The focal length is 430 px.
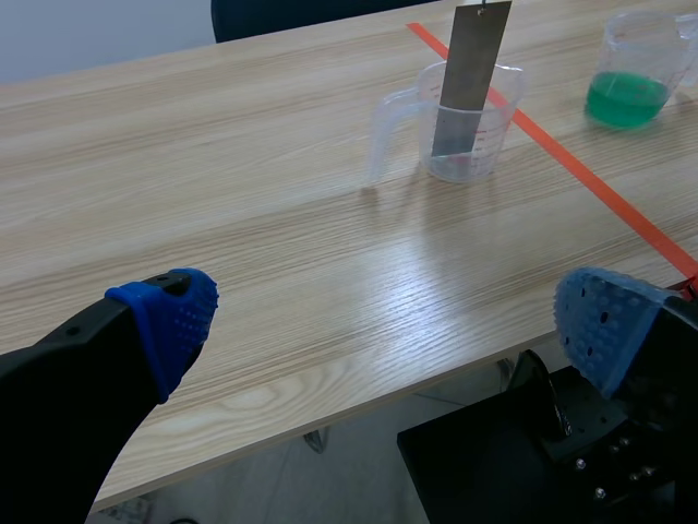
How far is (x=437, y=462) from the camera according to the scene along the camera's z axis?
0.496 m

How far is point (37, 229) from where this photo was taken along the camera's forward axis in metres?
0.395

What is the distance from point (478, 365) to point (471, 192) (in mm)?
176

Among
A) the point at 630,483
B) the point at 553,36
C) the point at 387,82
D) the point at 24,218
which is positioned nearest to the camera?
the point at 24,218

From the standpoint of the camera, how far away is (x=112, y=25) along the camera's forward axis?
771 millimetres

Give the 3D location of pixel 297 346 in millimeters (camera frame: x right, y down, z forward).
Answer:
(-40, 55, 311)

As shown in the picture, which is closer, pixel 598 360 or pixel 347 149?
pixel 598 360

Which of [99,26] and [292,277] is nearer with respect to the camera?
[292,277]

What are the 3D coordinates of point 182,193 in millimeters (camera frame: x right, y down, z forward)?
(-167, -76, 420)

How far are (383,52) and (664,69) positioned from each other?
1.100 feet

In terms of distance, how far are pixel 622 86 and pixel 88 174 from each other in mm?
560

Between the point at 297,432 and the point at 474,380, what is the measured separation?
0.866 meters

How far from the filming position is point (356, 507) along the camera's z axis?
0.895m

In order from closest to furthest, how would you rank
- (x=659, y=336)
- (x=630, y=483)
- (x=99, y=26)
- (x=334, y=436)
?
(x=659, y=336) → (x=630, y=483) → (x=99, y=26) → (x=334, y=436)

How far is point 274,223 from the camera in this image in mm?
390

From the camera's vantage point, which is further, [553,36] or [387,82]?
[553,36]

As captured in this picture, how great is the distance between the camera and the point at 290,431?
0.274 meters

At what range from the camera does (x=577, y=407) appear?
51.7cm

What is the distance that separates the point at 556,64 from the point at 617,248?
1.058ft

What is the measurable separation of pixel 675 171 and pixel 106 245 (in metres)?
0.541

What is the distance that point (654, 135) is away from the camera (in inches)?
17.75

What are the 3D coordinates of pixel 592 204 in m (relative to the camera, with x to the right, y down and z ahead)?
(0.220, -0.061, 0.390)

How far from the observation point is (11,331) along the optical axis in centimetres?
32.6
